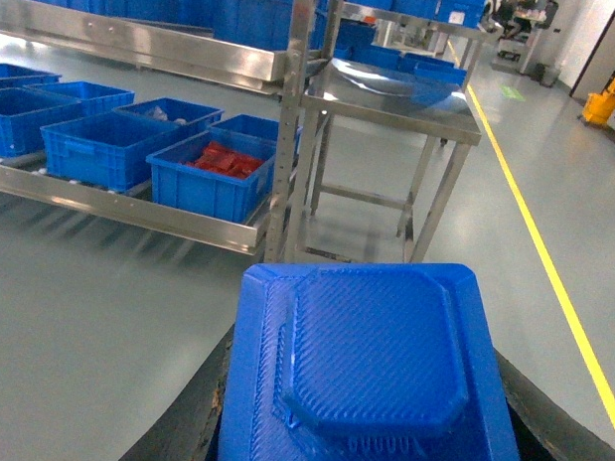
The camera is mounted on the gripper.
<question>Determine whether the spot at column 42, row 85 is located at a distance greater than 3 m from the camera.</question>
<answer>no</answer>
<question>Determine whether the spot at column 192, row 426 is located at a distance greater than 0.03 m from the camera.</question>
<answer>yes</answer>
<question>Determine whether the spot at column 444, row 104 is located at a distance greater than 0.7 m from the camera.</question>
<answer>yes</answer>
<question>Determine whether the spot at column 192, row 138 is located at a distance greater than 3 m from the camera.</question>
<answer>no</answer>
<question>Determine whether the spot at column 140, row 214 is located at a distance greater than 0.96 m from the camera.</question>
<answer>yes</answer>
<question>Determine whether the spot at column 265, row 89 is located at a distance greater than 0.6 m from the camera.</question>
<answer>yes</answer>
<question>So how far away from us is the spot at column 234, row 404 in this picture? In metres, please. Number only.</question>
<answer>0.07</answer>
<question>Work out how far the spot at column 234, row 404 is from the spot at column 42, row 85. In metres, please. Number only.</question>
<answer>2.39</answer>
